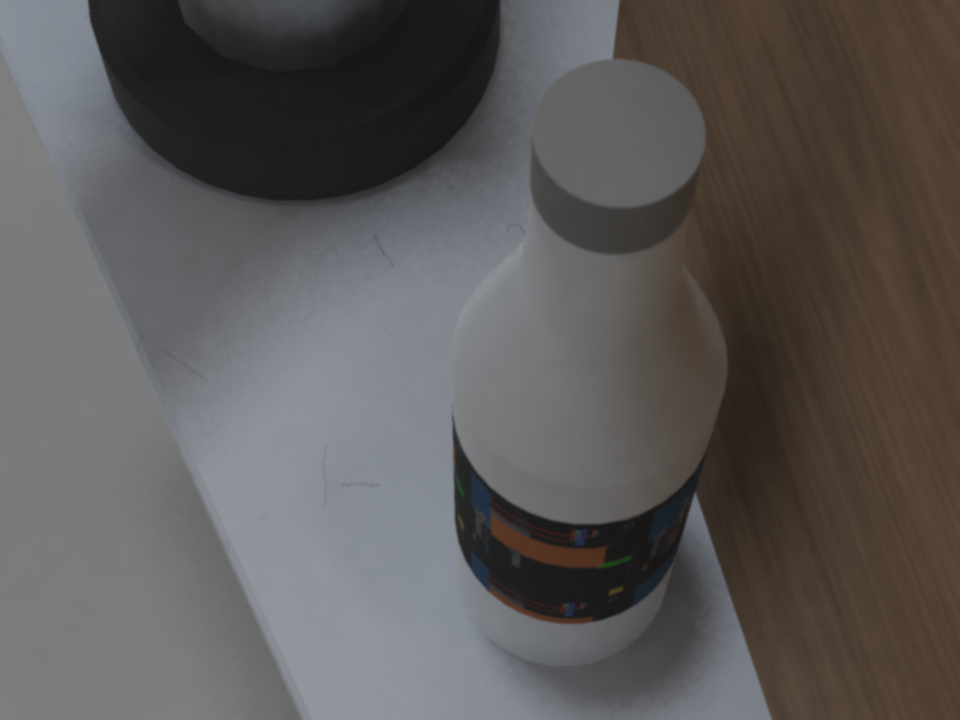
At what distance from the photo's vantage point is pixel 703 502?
0.542 metres

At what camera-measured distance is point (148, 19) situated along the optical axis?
1.889ft

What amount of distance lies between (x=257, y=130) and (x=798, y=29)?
23.6cm

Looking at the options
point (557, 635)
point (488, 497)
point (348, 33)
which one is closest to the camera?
point (488, 497)

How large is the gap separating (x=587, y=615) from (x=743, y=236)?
0.112m

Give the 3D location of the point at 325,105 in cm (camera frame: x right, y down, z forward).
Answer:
(-4.5, -7.5, 56.3)

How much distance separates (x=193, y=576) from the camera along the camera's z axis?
51.89 inches

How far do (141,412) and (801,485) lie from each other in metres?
0.986

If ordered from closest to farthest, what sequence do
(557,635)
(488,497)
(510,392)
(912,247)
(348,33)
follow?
(912,247) → (510,392) → (488,497) → (557,635) → (348,33)

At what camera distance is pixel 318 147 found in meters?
0.560

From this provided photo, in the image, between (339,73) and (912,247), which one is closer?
(912,247)

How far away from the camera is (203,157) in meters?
0.572

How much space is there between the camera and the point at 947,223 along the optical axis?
0.308m

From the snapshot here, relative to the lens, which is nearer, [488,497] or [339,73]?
[488,497]

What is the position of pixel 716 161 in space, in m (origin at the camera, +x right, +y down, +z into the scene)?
(0.054, -0.046, 0.440)

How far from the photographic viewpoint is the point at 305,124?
560mm

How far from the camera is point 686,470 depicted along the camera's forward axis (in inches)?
16.52

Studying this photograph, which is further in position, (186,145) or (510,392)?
(186,145)

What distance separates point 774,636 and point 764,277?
0.116 metres

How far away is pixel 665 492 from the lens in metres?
0.421

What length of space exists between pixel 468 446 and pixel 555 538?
0.031m

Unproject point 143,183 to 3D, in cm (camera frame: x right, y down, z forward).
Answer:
(-10.4, -5.5, 59.2)

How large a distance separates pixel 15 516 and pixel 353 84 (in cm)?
84.3
